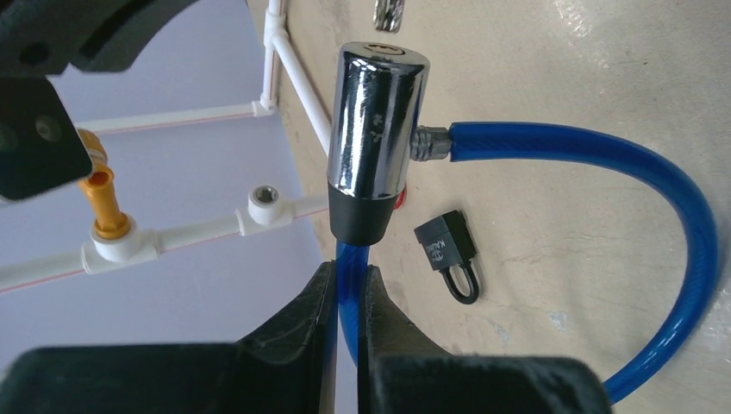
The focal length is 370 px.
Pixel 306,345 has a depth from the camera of 70 mm.
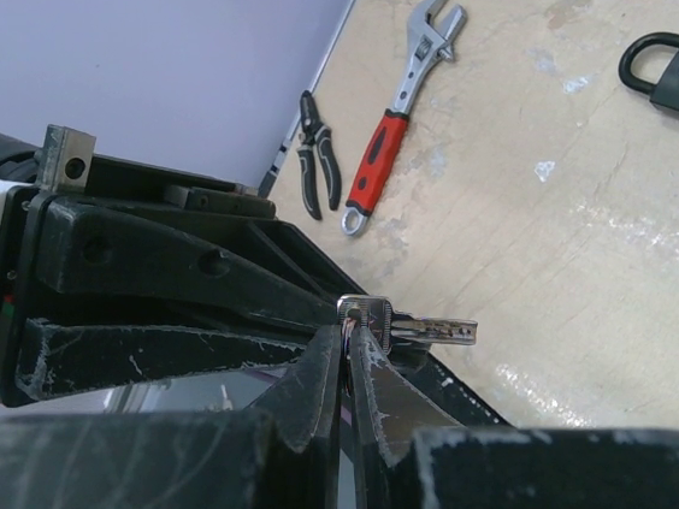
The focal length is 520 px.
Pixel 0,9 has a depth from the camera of 501 mm.
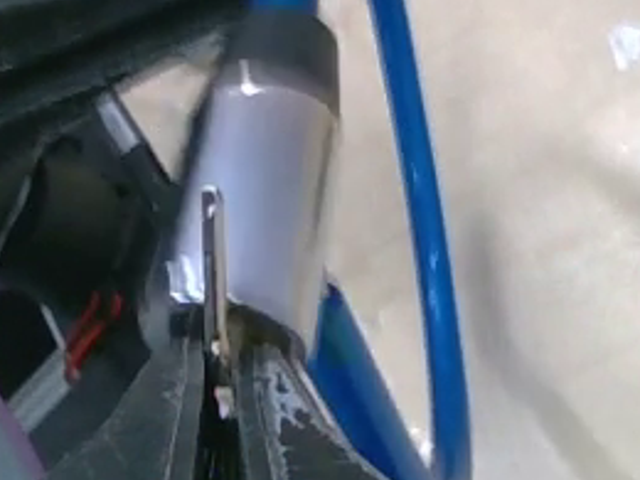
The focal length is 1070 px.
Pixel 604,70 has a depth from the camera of 399 mm.
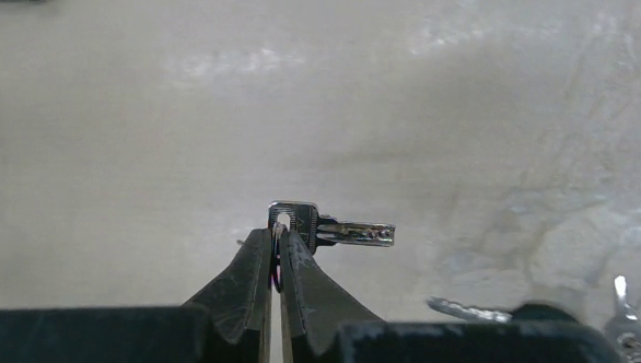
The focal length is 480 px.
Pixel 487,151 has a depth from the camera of 206 mm.
